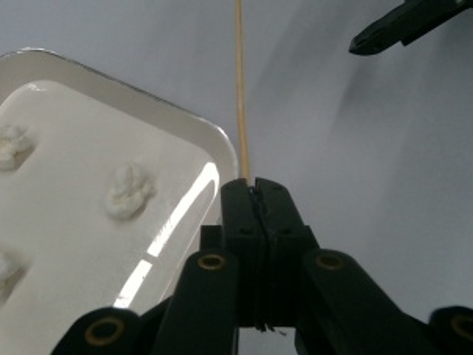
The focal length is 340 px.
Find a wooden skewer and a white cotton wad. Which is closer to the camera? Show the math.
Wooden skewer: at (237, 19), depth ~ 20.6 cm
White cotton wad: at (132, 190), depth ~ 16.4 cm
Comparison: 16.4 < 20.6
Answer: white cotton wad
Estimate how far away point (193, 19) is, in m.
0.21
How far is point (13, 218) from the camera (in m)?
0.17
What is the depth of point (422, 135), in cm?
18.1
